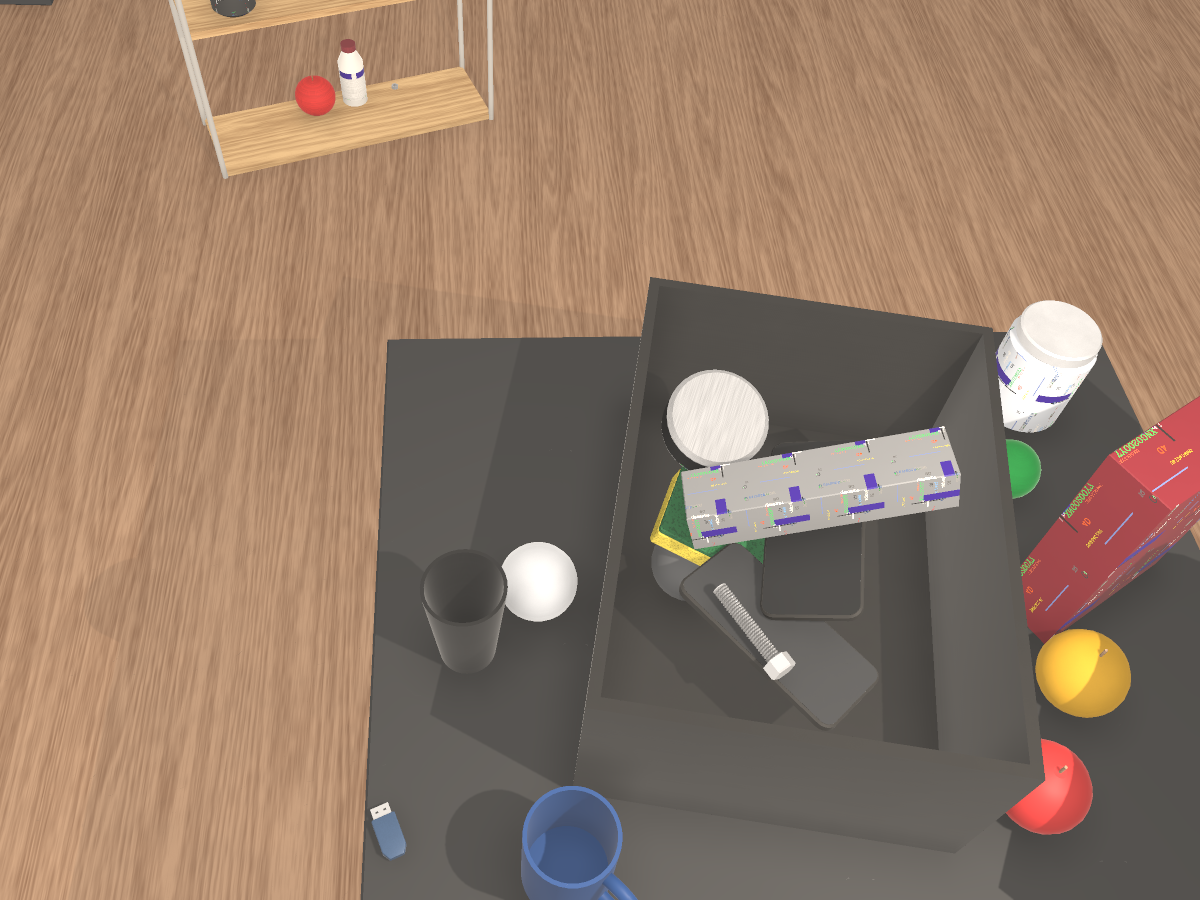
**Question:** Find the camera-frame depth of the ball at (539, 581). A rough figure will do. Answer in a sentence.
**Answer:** I'd say 86 cm.

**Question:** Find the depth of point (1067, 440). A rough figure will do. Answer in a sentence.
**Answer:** I'd say 107 cm.

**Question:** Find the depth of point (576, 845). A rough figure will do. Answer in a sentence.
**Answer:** I'd say 80 cm.

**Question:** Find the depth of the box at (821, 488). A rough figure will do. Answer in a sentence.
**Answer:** I'd say 80 cm.

